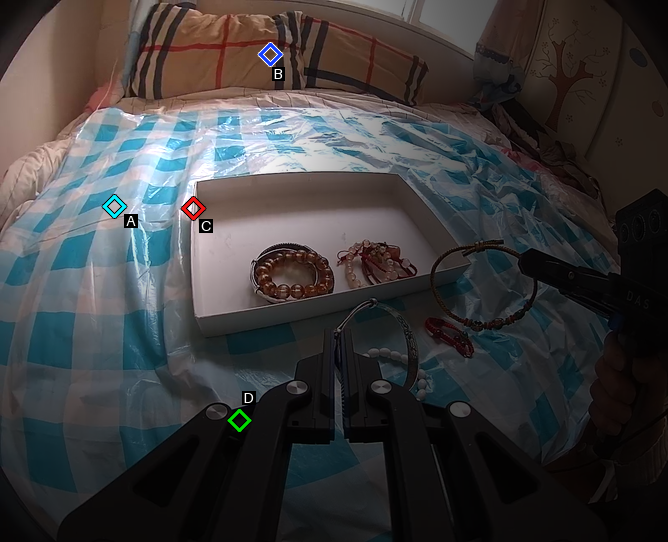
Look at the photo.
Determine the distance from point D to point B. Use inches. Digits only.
38
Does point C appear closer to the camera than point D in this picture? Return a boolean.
false
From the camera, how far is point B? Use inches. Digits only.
24
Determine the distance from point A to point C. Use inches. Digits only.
6
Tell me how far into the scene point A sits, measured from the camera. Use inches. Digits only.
9
